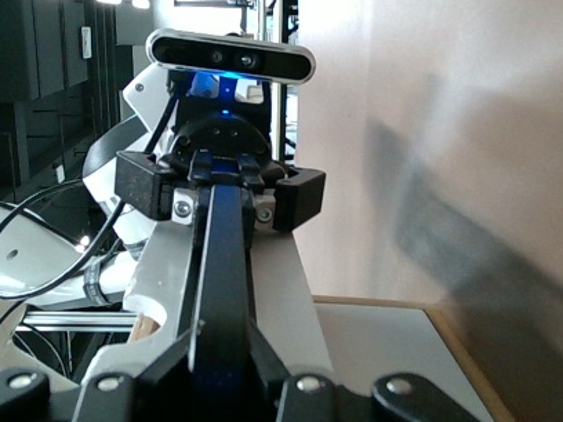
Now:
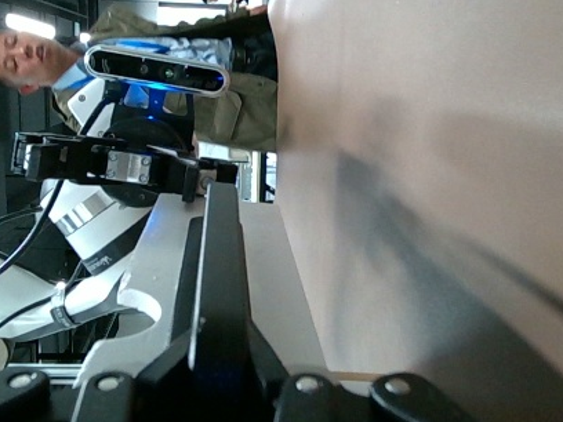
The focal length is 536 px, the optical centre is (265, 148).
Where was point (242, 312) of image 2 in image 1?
on the gripper
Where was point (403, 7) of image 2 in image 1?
out of view
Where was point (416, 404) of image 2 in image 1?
on the gripper
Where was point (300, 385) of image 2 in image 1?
on the gripper
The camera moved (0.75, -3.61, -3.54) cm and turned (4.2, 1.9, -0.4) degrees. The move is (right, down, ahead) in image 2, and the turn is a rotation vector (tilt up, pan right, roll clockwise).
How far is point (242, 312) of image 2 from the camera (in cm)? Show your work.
In image 1: it moves with the camera, so can't triangulate
Depth ≈ 14.2 cm
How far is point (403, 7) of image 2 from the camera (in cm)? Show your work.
In image 1: out of view, so can't triangulate
Depth ≈ 42.0 cm
